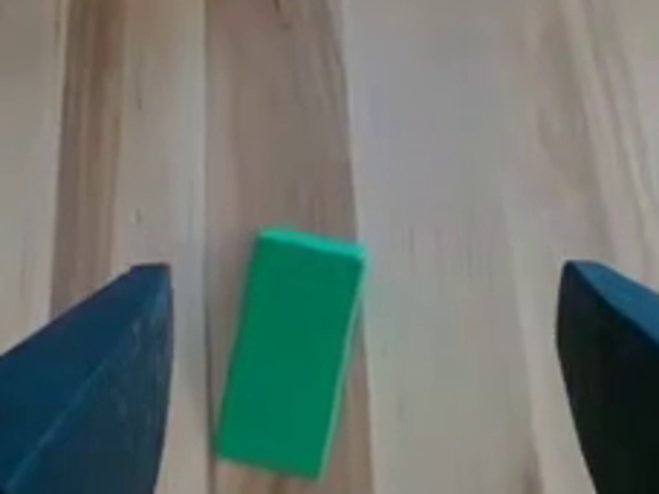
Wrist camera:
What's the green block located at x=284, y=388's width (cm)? about 2.9 cm
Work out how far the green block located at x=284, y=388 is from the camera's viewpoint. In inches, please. about 9.8 in
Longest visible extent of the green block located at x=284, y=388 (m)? about 0.061 m
